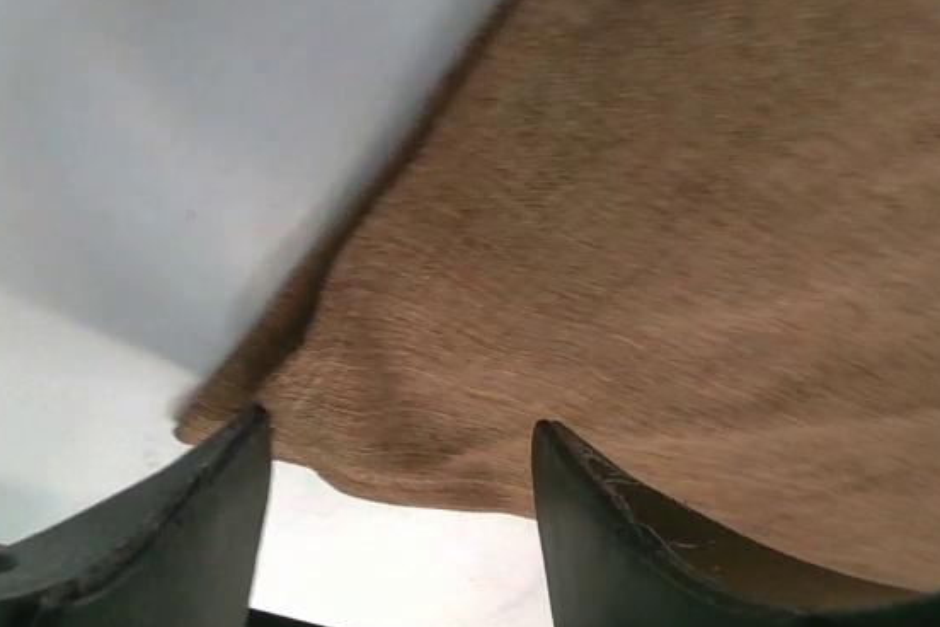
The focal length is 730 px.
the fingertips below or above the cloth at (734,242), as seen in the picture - below
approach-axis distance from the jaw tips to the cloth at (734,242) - 2 cm
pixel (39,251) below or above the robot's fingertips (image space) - above
